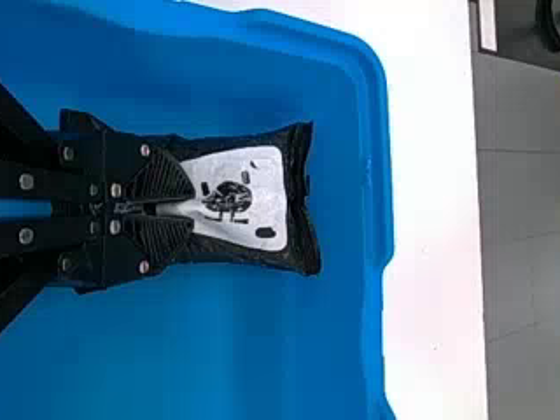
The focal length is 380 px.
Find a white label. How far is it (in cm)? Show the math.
Pixel: (237, 210)
Endpoints: (222, 153), (222, 238)
Span in the image = 238 − 153 = 85 px
Real span ≈ 4.6 cm
Depth = focal length × real span ÷ span in the image = 380 × 4.6 ÷ 85 = 20.6 cm
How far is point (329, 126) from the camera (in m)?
0.22
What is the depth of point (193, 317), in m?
0.23
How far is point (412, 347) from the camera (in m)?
0.31
